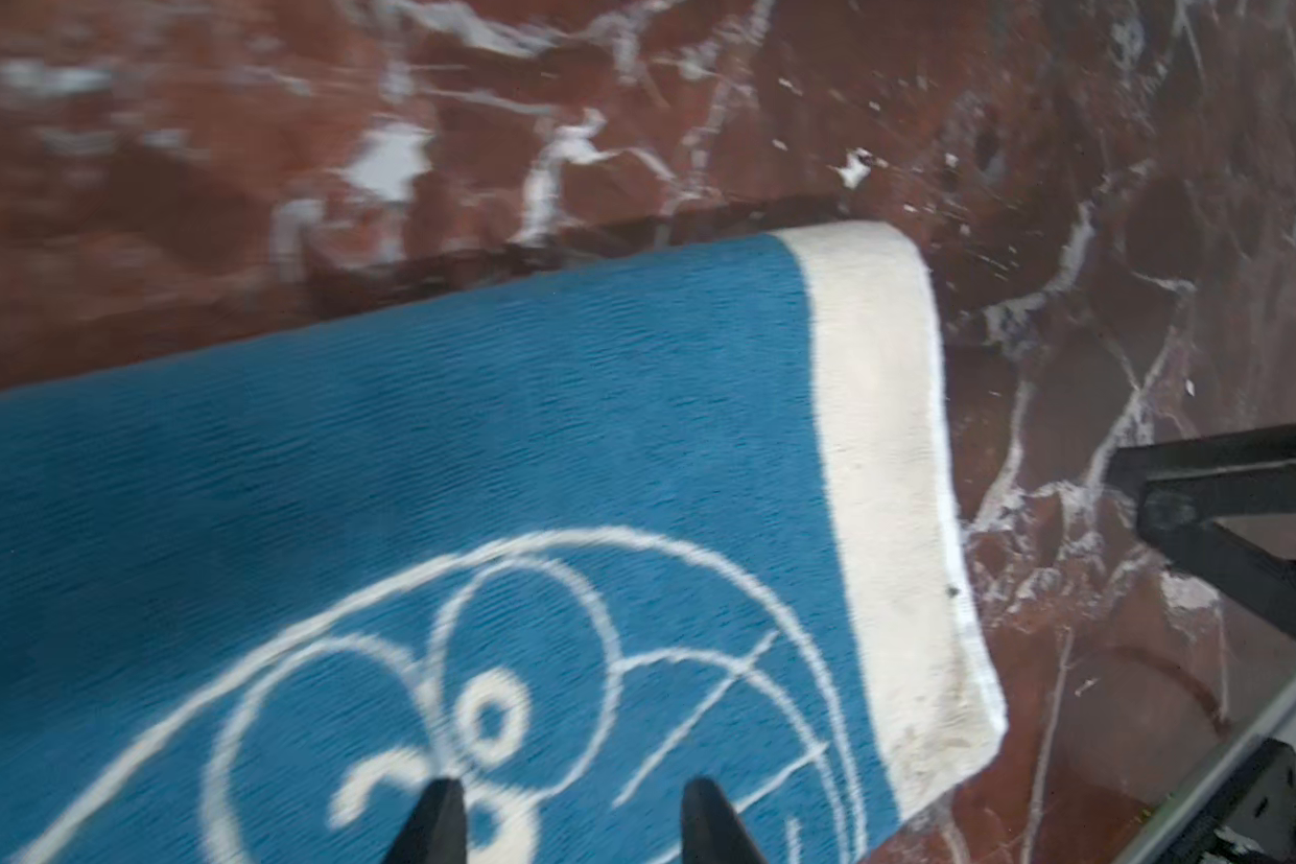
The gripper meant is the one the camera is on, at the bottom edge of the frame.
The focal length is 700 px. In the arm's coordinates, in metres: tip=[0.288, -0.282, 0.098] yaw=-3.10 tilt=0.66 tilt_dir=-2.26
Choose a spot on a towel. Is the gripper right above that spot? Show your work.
Towel: at (39, 673)
Spot straight below the gripper: (417, 665)
Error right in the picture: about -0.069 m
Error up in the picture: about 0.009 m
Picture right, in the arm's axes = (cos(yaw), sin(yaw)) = (cos(-3.10), sin(-3.10)) = (-0.999, -0.042)
Picture up, in the arm's axes = (-sin(yaw), cos(yaw)) = (0.042, -0.999)
Move = error right * picture right + error up * picture up = -0.069 * (-0.999, -0.042) + 0.009 * (0.042, -0.999) = (0.069, -0.006) m
Goal = tip + move = (0.288, -0.282) + (0.069, -0.006) = (0.357, -0.288) m
Distance to move = sqrt(0.069^2 + (-0.006)^2) = 0.069 m
Lined up (within 0.02 m)? 0.069 >= 0.02, so no
